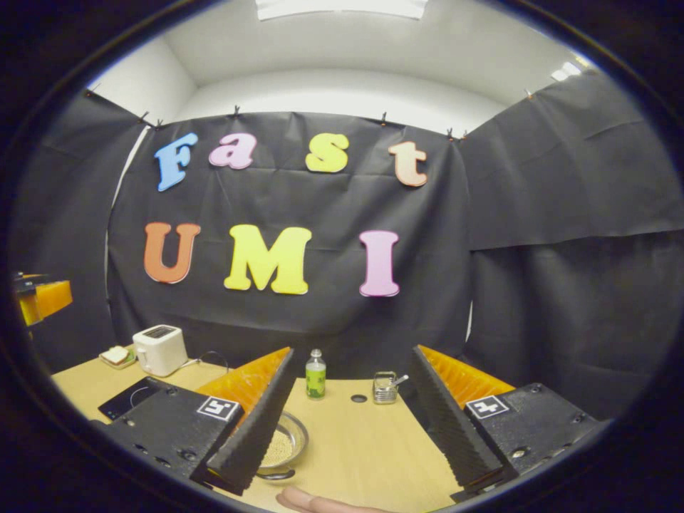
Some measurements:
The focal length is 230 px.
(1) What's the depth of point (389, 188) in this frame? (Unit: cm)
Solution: 102.0cm.
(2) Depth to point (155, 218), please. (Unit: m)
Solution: 0.807m.
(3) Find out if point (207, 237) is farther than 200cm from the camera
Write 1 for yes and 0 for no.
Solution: 0
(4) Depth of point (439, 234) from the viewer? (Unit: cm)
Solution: 100.1cm.
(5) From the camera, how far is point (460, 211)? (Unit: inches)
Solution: 39.5in.
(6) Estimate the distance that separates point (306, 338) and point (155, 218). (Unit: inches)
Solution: 37.6in.
